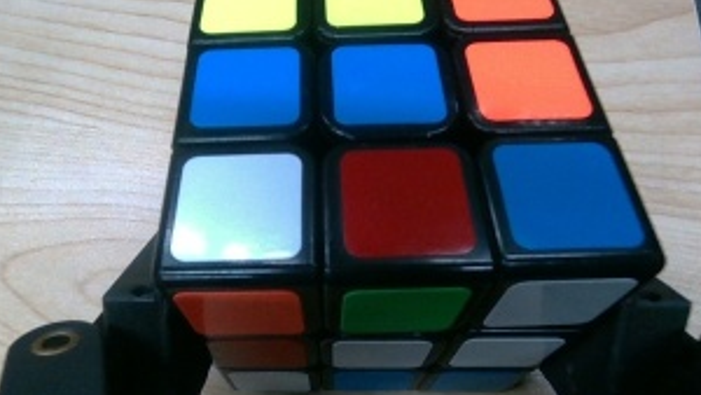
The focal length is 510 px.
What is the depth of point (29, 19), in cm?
16.8
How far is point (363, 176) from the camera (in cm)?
6.0
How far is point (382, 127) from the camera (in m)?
0.06
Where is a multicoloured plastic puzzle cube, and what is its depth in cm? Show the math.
Pixel: (400, 164)
Edges: (169, 174), (629, 174)
Span in pixels = 629 - 169 = 460 px
Real span ≈ 5.4 cm
Depth = focal length * real span / span in pixels = 510 * 5.4 / 460 = 6.0 cm
